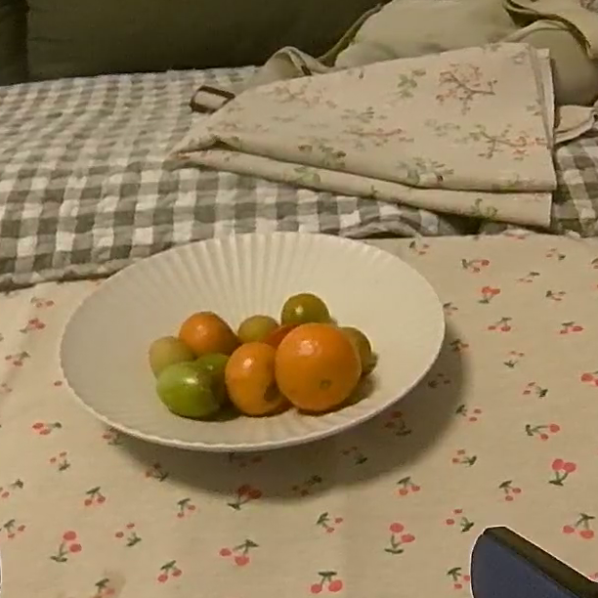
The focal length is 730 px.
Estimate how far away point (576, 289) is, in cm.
42.2
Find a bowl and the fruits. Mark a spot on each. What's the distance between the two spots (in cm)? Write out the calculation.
Bowl: at (334, 272), depth: about 45.9 cm
Fruits: at (266, 360), depth: about 36.6 cm
Offset in the image plane: about 7.3 cm
Depth offset = 45.9 - 36.6 = 9.3 cm
Total distance = sqrt(offset in the image plane^2 + depth offset^2) = sqrt(7.3^2 + 9.3^2) = 11.8 cm
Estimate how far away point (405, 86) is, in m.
0.642
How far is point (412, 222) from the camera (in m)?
0.509
